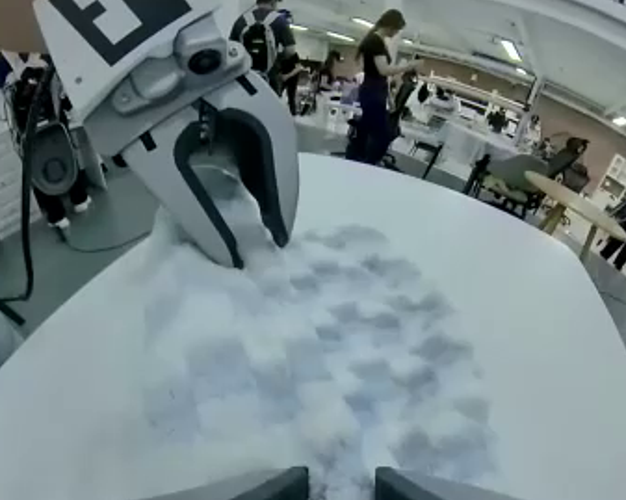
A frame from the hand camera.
Question: Estimate the distance between the camera and the surface at (303, 192). Answer in centimeters.
Answer: 41.1 centimetres

Question: What's the z-distance of the surface at (571, 151) from the camera (centimeters)?
Answer: 228.3 centimetres

Question: From this vantage point, how far off is the surface at (268, 101) (centimeters)?
Answer: 19.1 centimetres

Question: How much distance separates the camera from the surface at (158, 175) (centimeters)?
Answer: 16.2 centimetres

Question: Between the surface at (383, 419) and the surface at (571, 151), how far is it (centimeters)?
Answer: 354.8 centimetres

Question: Need the camera-distance difference: the surface at (313, 129) minus the surface at (145, 108). Answer in centimeters.
Answer: 452.8 centimetres

